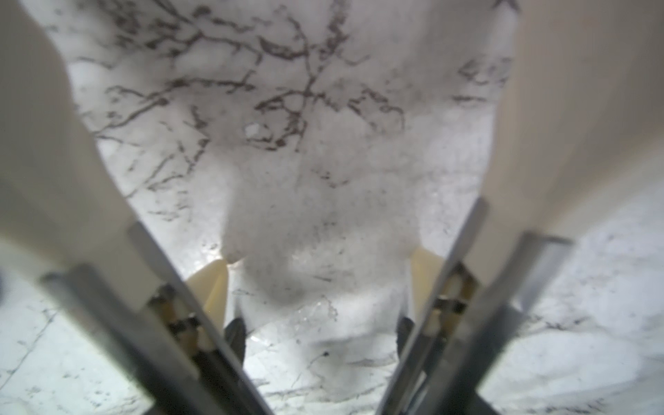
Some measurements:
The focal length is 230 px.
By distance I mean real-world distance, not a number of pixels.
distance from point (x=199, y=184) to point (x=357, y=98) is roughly 5 cm
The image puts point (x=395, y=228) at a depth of 8 cm.
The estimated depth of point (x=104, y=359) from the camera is 10 cm.
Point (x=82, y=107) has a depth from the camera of 6 cm.
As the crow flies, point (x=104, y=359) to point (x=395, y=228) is 14 cm.
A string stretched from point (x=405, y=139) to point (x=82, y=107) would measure 9 cm.
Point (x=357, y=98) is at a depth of 6 cm.
